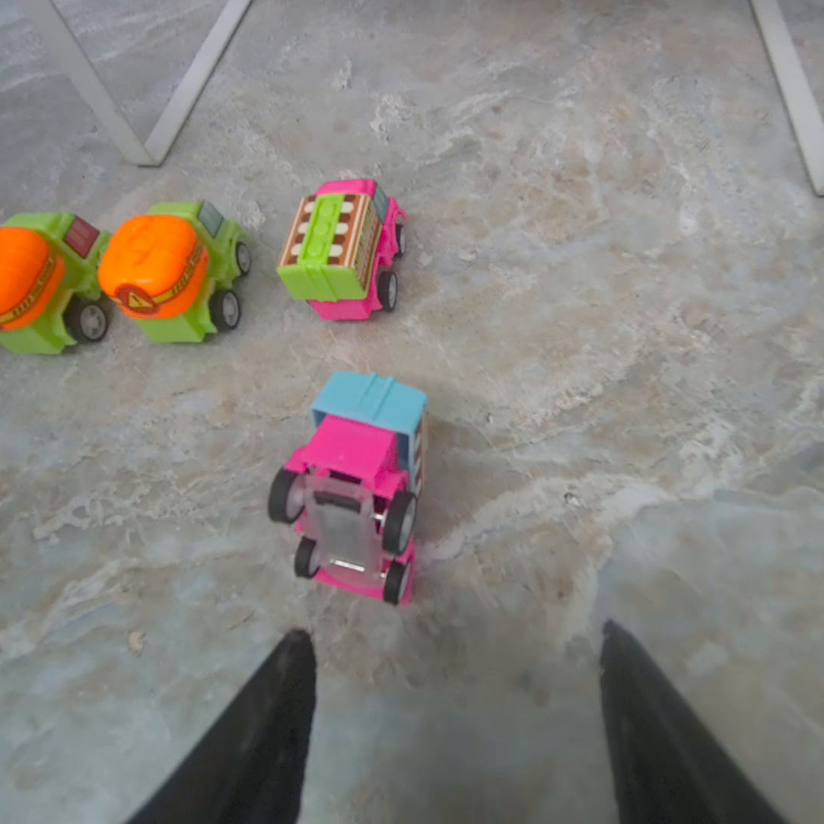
Edge to edge, how wide is the pink-and-teal car at <346, 486>?

3.1 centimeters

I need the length of the pink-and-teal car at <346, 486>.

5.2 centimeters

